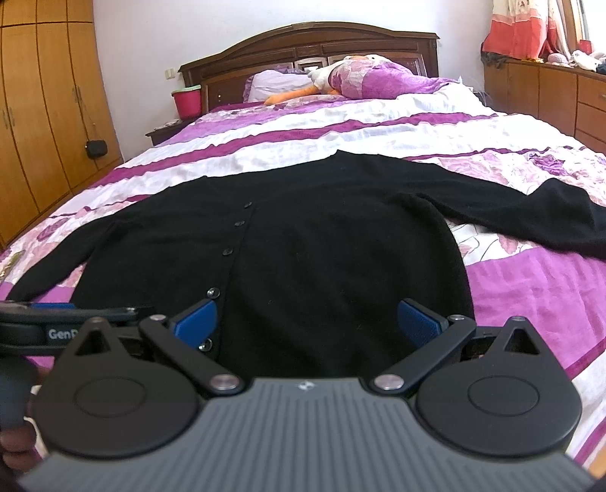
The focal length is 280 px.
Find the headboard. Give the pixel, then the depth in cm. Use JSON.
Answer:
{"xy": [311, 42], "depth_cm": 181.9}

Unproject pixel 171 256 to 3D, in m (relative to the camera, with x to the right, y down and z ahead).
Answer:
(-0.156, 0.026, 0.298)

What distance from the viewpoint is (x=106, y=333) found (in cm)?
6.6

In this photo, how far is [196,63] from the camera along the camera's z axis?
1899mm

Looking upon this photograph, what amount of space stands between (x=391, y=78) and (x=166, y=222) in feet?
3.47

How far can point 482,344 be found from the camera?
74 mm

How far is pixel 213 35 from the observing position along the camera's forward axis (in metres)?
1.81

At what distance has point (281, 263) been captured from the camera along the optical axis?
26.4cm

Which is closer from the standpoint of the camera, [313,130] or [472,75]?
[313,130]

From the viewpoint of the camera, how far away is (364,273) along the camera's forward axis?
0.24 meters

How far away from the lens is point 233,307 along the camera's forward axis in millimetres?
231

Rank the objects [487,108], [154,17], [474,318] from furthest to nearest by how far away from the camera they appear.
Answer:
[154,17], [487,108], [474,318]

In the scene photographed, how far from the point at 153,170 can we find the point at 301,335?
76.6 centimetres

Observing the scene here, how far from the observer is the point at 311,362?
0.19m

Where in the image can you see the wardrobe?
(46, 114)

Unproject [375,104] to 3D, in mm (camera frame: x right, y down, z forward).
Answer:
(219, -413, 813)

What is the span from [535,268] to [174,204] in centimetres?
49.7

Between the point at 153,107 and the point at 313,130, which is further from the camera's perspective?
the point at 153,107

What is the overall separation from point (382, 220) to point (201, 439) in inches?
11.03
